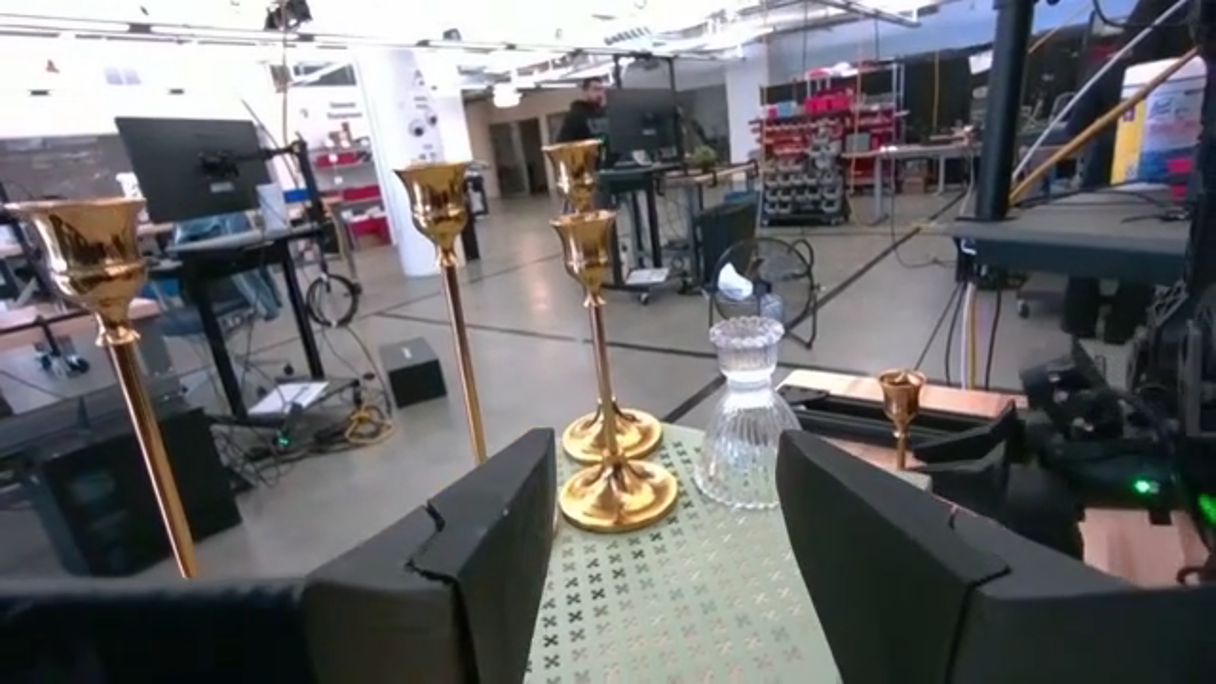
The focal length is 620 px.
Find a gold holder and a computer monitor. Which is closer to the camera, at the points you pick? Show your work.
Gold holder: pixel (86, 228), depth ≈ 18.3 cm
Computer monitor: pixel (200, 170), depth ≈ 280.3 cm
Depths: 18.3 < 280.3
Closer to the camera: gold holder
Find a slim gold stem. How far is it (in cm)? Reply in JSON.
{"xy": [124, 360], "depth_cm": 20.6}
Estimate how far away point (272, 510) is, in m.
2.368
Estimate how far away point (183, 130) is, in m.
2.735
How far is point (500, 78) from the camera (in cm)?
588.3
